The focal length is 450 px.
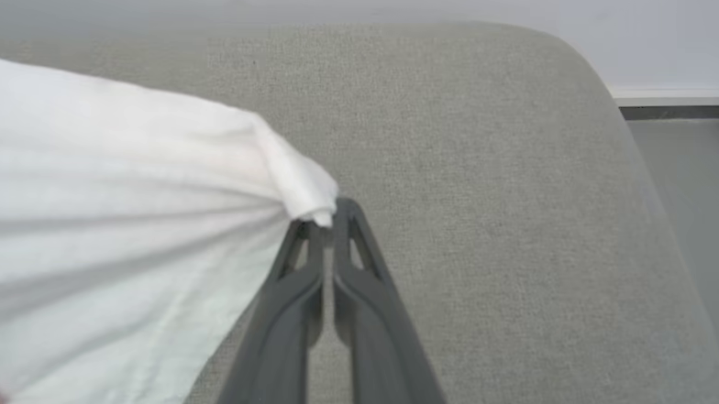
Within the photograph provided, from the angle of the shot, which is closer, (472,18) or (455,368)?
(455,368)

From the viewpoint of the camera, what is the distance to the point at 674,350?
0.898 ft

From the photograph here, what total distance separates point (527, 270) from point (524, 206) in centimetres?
4.5

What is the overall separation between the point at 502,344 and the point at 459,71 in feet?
0.682

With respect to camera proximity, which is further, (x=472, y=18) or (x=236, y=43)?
(x=472, y=18)

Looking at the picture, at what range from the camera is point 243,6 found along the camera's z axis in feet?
1.713

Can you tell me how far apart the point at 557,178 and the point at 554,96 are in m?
0.081

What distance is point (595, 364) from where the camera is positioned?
0.264 metres

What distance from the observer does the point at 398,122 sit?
0.323 meters

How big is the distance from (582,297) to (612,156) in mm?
122

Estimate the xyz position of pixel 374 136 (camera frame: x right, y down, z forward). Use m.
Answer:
(0.010, -0.046, 0.313)

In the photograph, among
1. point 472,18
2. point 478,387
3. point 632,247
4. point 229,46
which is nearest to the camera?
point 478,387

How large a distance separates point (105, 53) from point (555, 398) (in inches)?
15.15

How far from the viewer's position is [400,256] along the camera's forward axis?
0.275m

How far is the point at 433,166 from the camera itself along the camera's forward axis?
0.308 meters

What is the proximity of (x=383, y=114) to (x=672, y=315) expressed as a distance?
221 mm

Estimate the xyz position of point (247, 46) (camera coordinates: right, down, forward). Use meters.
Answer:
(-0.090, -0.125, 0.348)

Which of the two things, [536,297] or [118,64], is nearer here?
[536,297]

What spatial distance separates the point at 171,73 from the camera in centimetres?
32.5

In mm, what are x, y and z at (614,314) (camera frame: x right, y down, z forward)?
(152, 67, 279)

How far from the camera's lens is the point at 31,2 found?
47.4cm

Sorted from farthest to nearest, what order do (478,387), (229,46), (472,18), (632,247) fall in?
(472,18) > (229,46) > (632,247) > (478,387)

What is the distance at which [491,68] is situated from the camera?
1.203 ft
